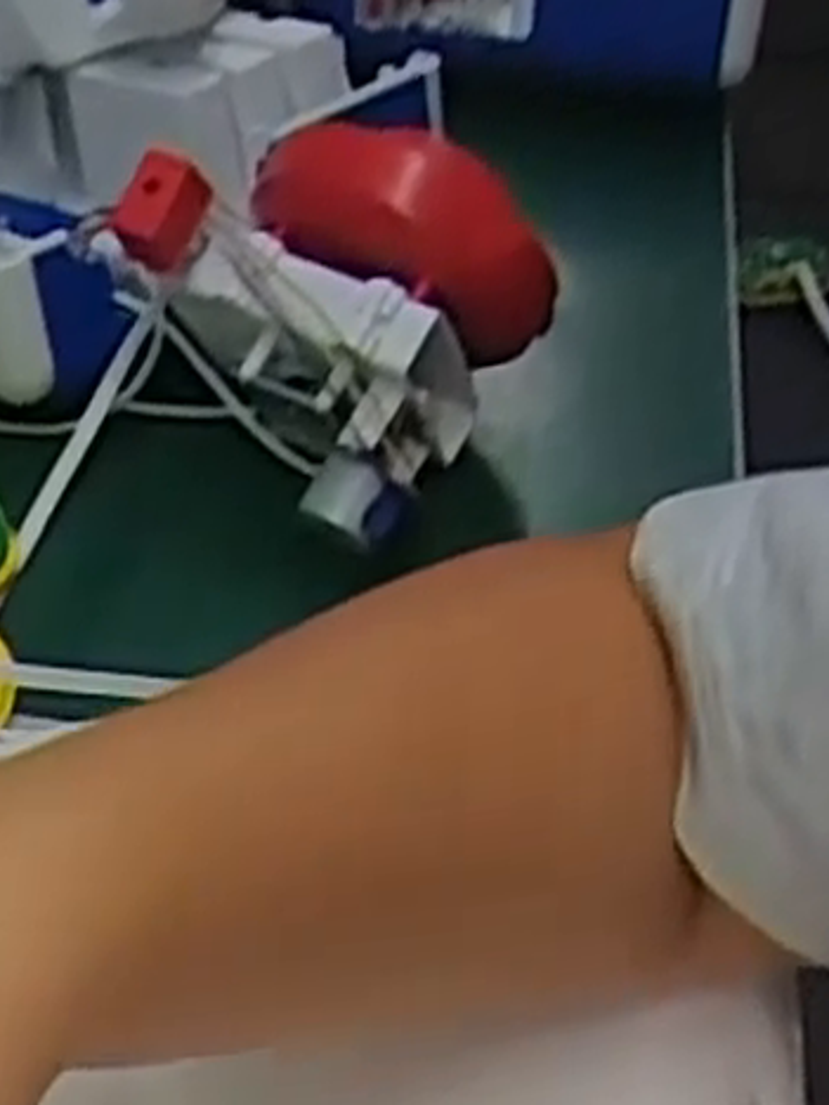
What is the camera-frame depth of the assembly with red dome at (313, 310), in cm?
49.7
